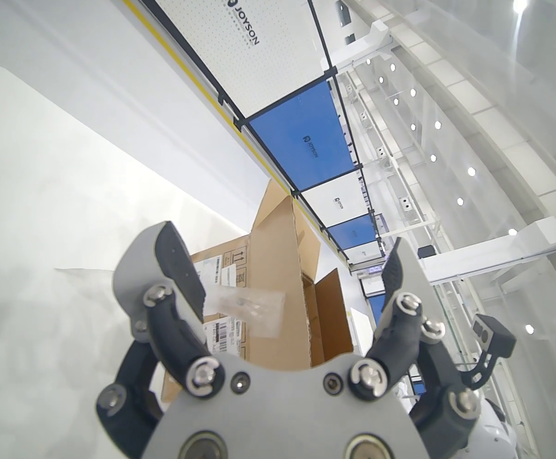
what is distance of point [513, 218] to the camera 4.27 m
what is distance of point [234, 72] to the camera 2.00 m
what is distance of point [475, 82] to the camera 4.44 m
